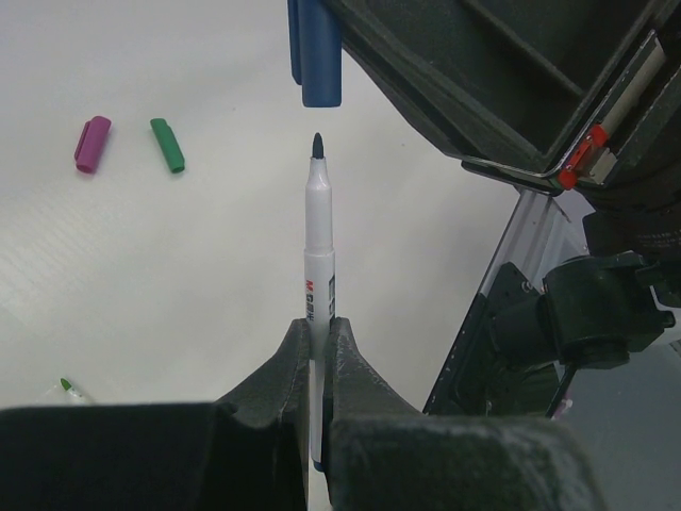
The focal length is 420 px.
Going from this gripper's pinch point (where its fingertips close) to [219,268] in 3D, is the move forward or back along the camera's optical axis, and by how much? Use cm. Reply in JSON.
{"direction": "forward", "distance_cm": 15.0}

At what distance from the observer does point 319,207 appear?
12.2cm

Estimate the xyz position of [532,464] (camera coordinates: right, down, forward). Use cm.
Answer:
(1.4, 1.6, 3.1)

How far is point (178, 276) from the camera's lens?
28.0 centimetres

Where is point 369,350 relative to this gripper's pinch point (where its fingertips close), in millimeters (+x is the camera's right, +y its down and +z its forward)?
(28, 51, 197)

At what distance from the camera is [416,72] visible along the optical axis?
4.19 inches

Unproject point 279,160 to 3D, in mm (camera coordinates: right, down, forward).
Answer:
(-59, -88, 367)

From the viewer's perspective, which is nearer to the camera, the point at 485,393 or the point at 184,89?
the point at 184,89

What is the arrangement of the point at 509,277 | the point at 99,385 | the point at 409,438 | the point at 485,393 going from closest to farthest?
the point at 409,438 < the point at 99,385 < the point at 485,393 < the point at 509,277

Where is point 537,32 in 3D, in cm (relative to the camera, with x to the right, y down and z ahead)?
(5.4, -6.3, 11.4)

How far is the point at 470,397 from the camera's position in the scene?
0.377 m

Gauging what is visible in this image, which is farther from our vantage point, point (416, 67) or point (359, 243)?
point (359, 243)

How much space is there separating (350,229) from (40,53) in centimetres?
26.4

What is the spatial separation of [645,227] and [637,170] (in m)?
0.042

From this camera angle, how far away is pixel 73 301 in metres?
0.241

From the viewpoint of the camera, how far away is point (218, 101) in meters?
0.353

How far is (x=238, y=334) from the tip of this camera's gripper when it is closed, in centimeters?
15.8

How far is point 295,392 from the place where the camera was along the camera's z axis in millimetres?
85

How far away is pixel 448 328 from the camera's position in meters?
0.407

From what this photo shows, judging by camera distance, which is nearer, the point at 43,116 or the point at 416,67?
the point at 416,67

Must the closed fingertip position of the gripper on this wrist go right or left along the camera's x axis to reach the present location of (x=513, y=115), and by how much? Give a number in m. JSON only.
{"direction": "right", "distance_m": 0.057}

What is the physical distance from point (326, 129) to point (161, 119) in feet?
0.532

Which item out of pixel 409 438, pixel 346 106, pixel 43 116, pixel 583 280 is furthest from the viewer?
pixel 346 106

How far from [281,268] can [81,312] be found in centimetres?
13.8

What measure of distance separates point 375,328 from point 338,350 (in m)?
0.249

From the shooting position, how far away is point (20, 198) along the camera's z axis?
245 mm

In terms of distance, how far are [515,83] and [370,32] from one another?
0.046 meters
